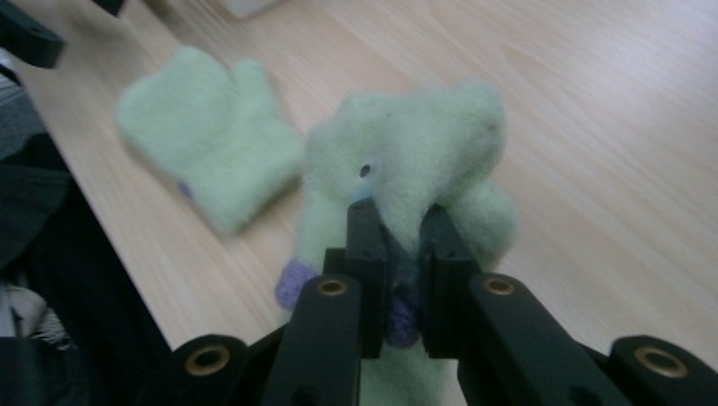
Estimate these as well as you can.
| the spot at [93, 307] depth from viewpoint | 25.7 centimeters |
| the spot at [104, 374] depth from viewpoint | 24.0 centimeters |
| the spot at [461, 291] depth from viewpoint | 7.3 centimeters |
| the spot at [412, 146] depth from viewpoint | 9.0 centimeters |
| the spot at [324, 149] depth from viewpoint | 11.0 centimeters |
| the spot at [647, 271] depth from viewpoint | 16.9 centimeters |
